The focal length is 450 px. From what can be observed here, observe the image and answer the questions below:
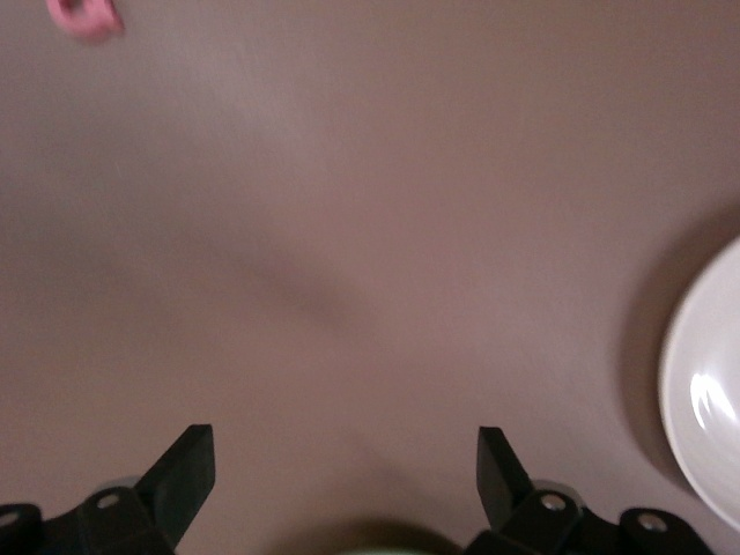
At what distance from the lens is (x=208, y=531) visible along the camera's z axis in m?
0.28

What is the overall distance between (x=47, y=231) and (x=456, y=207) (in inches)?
9.45

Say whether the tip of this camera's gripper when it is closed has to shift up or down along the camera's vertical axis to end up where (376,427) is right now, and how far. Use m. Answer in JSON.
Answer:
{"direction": "down", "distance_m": 0.025}

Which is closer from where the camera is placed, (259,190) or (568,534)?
(568,534)

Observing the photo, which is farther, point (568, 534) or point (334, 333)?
point (334, 333)

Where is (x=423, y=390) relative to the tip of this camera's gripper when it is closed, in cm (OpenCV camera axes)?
(4.0, 0.2, 10.3)

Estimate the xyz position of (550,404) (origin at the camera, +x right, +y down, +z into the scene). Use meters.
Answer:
(0.106, 0.073, 0.267)

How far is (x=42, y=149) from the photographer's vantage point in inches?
10.17

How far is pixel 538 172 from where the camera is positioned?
25.6 centimetres

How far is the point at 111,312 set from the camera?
265 mm

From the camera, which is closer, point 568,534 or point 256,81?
point 568,534

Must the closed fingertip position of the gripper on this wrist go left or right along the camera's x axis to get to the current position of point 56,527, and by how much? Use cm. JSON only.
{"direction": "left", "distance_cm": 6.2}

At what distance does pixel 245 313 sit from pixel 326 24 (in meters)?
0.17

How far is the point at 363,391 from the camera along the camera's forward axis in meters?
0.27

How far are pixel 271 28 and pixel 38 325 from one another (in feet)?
0.73

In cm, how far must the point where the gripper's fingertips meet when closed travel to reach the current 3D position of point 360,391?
10.3

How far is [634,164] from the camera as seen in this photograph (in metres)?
0.26

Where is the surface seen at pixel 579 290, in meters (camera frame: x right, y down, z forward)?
(0.121, 0.005, 0.261)

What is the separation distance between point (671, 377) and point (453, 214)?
0.15 m

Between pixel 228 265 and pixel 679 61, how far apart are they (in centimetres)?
28.1

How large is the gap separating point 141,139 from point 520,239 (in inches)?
8.93

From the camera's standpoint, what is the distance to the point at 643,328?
0.861 ft

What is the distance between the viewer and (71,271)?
0.26 meters

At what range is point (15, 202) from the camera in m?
0.26

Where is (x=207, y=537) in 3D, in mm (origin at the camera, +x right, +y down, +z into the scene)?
(-103, 158, 276)
